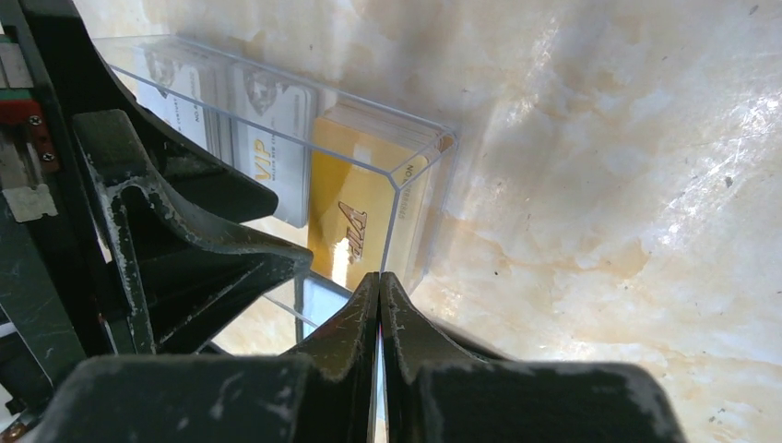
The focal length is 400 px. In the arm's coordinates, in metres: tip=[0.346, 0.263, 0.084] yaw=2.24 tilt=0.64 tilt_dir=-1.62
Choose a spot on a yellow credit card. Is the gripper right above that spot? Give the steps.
Yellow credit card: pixel (351, 191)
Spot straight below the gripper: (447, 213)
Gap right in the picture ≈ -0.032 m
Gap up in the picture ≈ 0.018 m
Picture right, in the arm's axes = (cos(yaw), sin(yaw)) = (cos(2.24), sin(2.24)) = (-0.620, 0.784)
Picture up, in the arm's axes = (-sin(yaw), cos(yaw)) = (-0.784, -0.620)
Move = gap right * picture right + gap up * picture up = -0.032 * (-0.620, 0.784) + 0.018 * (-0.784, -0.620) = (0.006, -0.036) m
Target = tip + move = (0.346, 0.263) + (0.006, -0.036) = (0.352, 0.227) m
Distance to move = sqrt(0.006^2 + (-0.036)^2) = 0.036 m
Lined up (within 0.02 m)? 0.036 >= 0.02, so no
